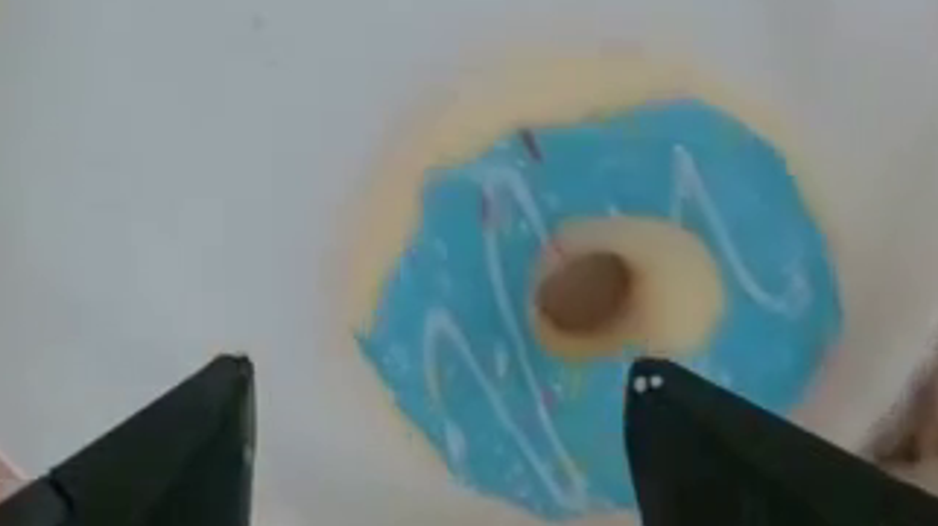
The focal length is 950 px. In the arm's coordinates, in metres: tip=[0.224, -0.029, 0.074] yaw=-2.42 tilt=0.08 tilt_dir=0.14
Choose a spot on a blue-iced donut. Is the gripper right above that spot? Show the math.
Blue-iced donut: pixel (603, 302)
Going straight down, the gripper lands at: (451, 281)
Error right in the image ≈ 0.025 m
Error up in the image ≈ -0.005 m
Image right, in the arm's axes = (cos(yaw), sin(yaw)) = (cos(-2.42), sin(-2.42)) = (-0.751, -0.661)
Image up, in the arm's axes = (-sin(yaw), cos(yaw)) = (0.661, -0.751)
Move = error right * image right + error up * image up = 0.025 * (-0.751, -0.661) + (-0.005) * (0.661, -0.751) = (-0.022, -0.013) m
New position = tip + move = (0.224, -0.029) + (-0.022, -0.013) = (0.202, -0.042) m
Length of the move = sqrt((-0.022)^2 + (-0.013)^2) = 0.026 m
Lined up (within 0.02 m)? 0.026 >= 0.02, so no
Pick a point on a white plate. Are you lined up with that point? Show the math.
White plate: pixel (162, 80)
Going straight down, the gripper lands at: (451, 281)
Error right in the image ≈ -0.054 m
Error up in the image ≈ 0.028 m
Image right, in the arm's axes = (cos(yaw), sin(yaw)) = (cos(-2.42), sin(-2.42)) = (-0.751, -0.661)
Image up, in the arm's axes = (-sin(yaw), cos(yaw)) = (0.661, -0.751)
Move = error right * image right + error up * image up = -0.054 * (-0.751, -0.661) + 0.028 * (0.661, -0.751) = (0.059, 0.015) m
New position = tip + move = (0.224, -0.029) + (0.059, 0.015) = (0.283, -0.014) m
Length of the move = sqrt(0.059^2 + 0.015^2) = 0.061 m
Lined up (within 0.02 m)? 0.061 >= 0.02, so no
